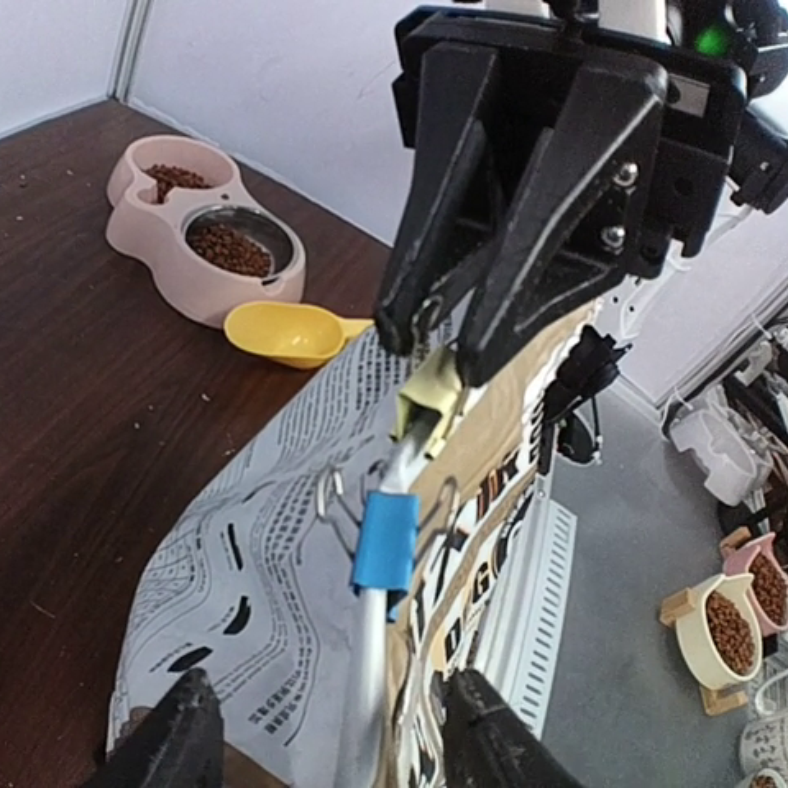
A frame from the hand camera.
I want to know how far the pink double bowl near (146, 230) is from the yellow scoop near (297, 335).
[A] 128mm [B] 190mm
B

From this vantage point, how far off is the yellow scoop near (297, 335)?
[A] 484mm [B] 234mm [C] 113mm
A

Looking at the blue clip near (384, 557), how wide is it? No need to be exact.
11mm.

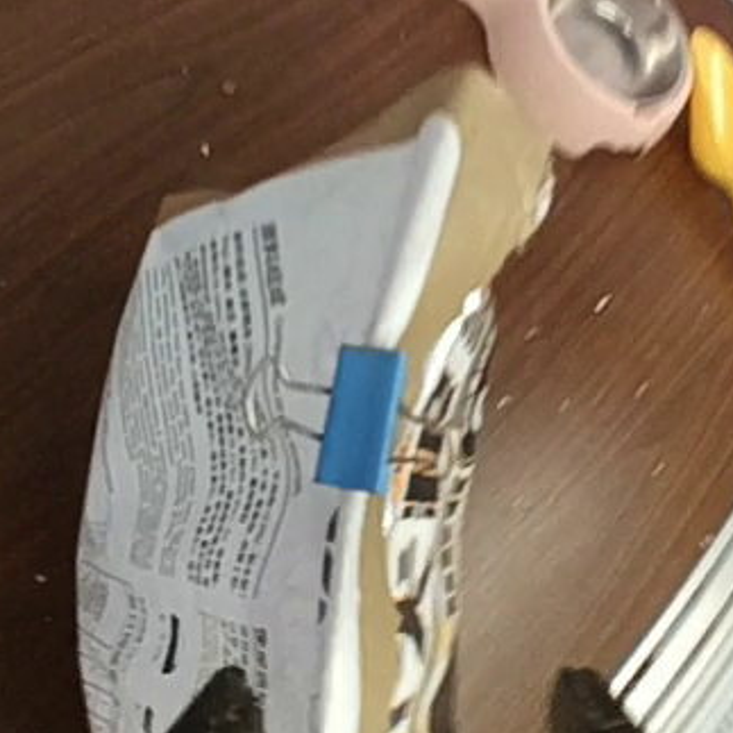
From this vantage point, how far off is the blue clip near (357, 452)?
[A] 131mm [B] 79mm
A

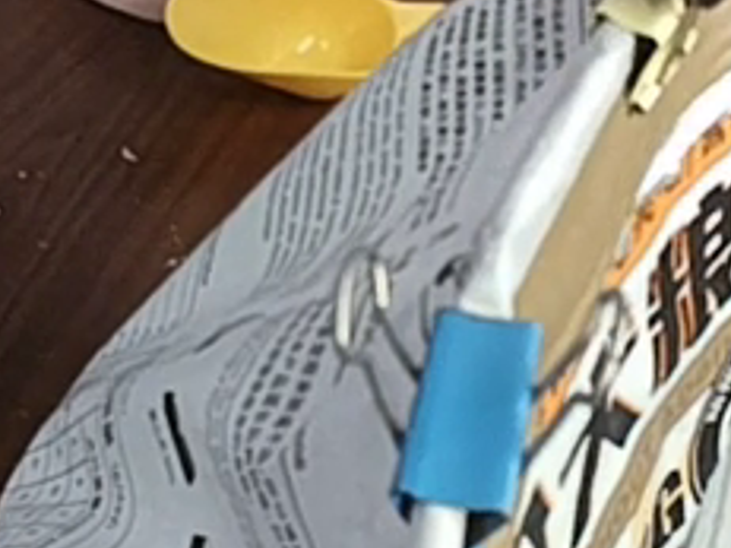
From this vantage point, how far off is the yellow scoop near (299, 30)?
[A] 289mm [B] 475mm
B

